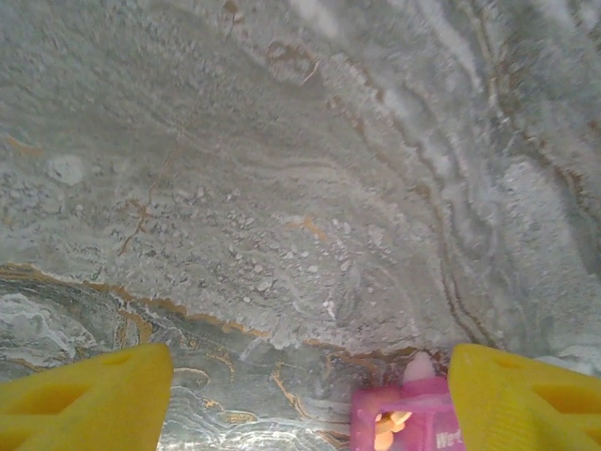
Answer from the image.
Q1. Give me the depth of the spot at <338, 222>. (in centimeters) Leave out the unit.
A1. 16.5

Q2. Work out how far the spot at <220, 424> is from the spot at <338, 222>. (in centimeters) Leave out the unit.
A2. 9.8

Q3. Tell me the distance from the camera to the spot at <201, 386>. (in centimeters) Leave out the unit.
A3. 14.6

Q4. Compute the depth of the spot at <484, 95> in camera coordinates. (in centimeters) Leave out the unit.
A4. 19.4

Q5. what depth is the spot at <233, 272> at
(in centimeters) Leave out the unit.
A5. 14.8

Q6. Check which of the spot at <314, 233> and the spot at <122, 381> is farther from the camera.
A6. spot at <314, 233>

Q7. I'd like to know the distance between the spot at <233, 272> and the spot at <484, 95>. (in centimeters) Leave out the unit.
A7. 15.9

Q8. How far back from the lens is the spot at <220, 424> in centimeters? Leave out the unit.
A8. 14.9

